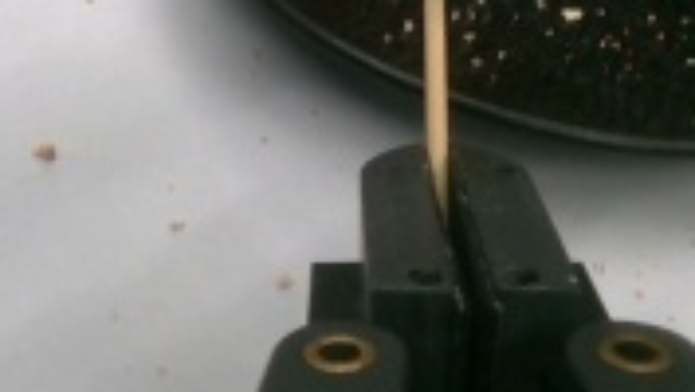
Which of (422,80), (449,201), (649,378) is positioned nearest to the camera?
(649,378)

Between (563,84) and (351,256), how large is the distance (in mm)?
59

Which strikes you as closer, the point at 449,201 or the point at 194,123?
the point at 449,201

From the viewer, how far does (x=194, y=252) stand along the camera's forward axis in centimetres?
16.3

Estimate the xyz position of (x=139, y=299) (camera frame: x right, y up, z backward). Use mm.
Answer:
(-38, -19, -156)

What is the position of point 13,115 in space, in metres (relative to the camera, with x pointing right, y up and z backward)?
(-0.070, 0.017, -0.178)

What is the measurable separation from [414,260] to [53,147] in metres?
0.114

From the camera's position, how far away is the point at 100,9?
7.86 inches

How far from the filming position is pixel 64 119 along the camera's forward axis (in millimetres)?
178

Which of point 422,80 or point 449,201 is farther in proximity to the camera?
point 422,80

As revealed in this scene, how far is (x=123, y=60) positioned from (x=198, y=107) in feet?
0.072

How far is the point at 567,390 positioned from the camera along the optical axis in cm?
7.0

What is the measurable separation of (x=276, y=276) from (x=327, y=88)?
0.051 metres

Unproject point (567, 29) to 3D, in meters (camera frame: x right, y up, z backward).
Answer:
(0.052, 0.039, -0.199)

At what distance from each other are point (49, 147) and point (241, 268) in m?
0.049

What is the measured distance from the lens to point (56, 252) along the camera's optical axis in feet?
0.523

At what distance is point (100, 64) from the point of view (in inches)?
7.45

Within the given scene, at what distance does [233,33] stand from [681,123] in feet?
0.332

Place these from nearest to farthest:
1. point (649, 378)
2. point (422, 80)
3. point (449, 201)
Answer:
point (649, 378) → point (449, 201) → point (422, 80)

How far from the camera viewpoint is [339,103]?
19.1 cm

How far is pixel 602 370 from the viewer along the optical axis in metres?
0.068

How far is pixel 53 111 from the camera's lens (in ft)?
0.589
